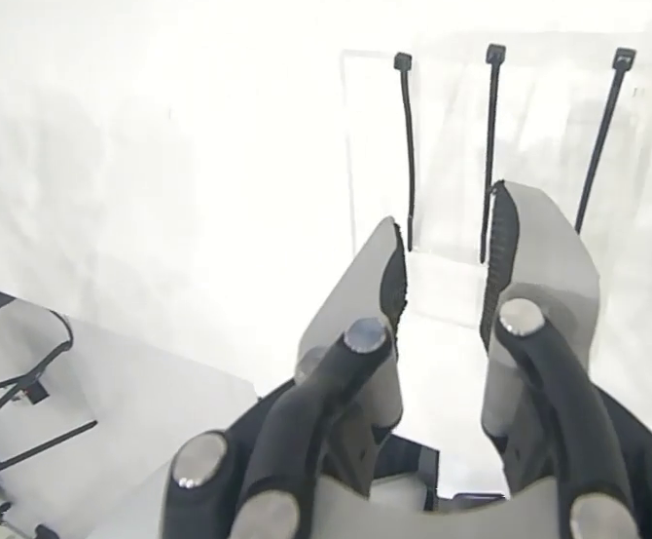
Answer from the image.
What's the distance between the point at x=635, y=273 and the point at x=644, y=16, in m? Answer: The real-world distance between the point at x=635, y=273 and the point at x=644, y=16 is approximately 0.091 m.
For this image, determine the depth of the point at x=233, y=115. Use m. Answer: Looking through the camera, the point at x=233, y=115 is about 0.231 m away.
What's the camera's distance to the point at x=286, y=178, in m? Answer: The camera sees the point at x=286, y=178 at a depth of 0.229 m.
Range to the point at x=635, y=273, in m? Answer: The distance from the camera to the point at x=635, y=273 is 0.145 m.
How far do you reckon the point at x=161, y=317 is from the point at x=98, y=375, in m? Answer: Measured in 3D, the distance from the point at x=161, y=317 to the point at x=98, y=375 is 2.471 m.
The point at x=98, y=375 or the point at x=161, y=317, which one's closer? Answer: Between the point at x=161, y=317 and the point at x=98, y=375, the one closer to the camera is the point at x=161, y=317.
The point at x=644, y=16 closer than 0.06 m to the lens? Write 1 for yes and 0 for no. Answer: 0
